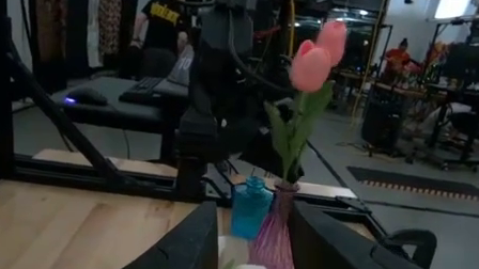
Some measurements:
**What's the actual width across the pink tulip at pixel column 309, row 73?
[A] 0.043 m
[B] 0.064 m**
A

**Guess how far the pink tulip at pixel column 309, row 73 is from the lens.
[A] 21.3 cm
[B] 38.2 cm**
B

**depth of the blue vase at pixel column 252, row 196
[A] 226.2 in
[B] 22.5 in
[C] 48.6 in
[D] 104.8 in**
B

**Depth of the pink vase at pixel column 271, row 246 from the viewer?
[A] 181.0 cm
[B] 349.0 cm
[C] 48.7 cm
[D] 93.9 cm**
C

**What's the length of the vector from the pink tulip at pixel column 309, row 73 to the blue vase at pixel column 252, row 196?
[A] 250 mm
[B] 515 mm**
A

